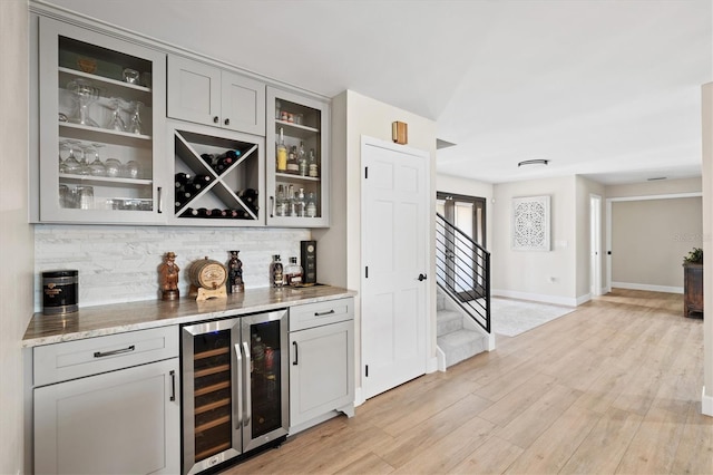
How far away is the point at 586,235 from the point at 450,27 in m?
6.45

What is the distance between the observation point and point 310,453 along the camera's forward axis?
7.06ft

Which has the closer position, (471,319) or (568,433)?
(568,433)

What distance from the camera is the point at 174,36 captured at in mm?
1983

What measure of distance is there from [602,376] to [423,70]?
326 cm

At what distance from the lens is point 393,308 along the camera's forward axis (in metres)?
3.06

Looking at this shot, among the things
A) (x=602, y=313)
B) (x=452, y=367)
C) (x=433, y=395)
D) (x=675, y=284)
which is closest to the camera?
(x=433, y=395)

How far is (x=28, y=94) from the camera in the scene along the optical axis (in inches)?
65.1

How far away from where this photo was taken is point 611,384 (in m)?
3.14

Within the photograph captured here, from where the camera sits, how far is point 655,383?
10.4 feet

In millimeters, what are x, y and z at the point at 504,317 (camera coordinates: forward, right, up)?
(5695, 2440, -1317)

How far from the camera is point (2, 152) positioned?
108cm

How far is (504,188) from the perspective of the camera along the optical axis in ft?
24.8

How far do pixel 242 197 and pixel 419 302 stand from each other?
187 centimetres

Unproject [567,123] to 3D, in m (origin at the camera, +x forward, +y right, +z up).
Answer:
(3.66, 2.24, 1.21)

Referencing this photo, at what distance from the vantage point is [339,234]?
2771 millimetres

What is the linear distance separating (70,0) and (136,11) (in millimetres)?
276

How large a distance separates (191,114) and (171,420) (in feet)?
5.74

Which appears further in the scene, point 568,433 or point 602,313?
point 602,313

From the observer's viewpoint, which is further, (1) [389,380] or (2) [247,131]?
(1) [389,380]

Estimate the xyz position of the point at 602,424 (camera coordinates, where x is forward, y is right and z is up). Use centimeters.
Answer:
(247, 176, -134)

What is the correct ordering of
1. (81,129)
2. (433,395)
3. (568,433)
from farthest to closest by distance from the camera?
(433,395) > (568,433) > (81,129)

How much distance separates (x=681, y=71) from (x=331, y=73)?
257 centimetres
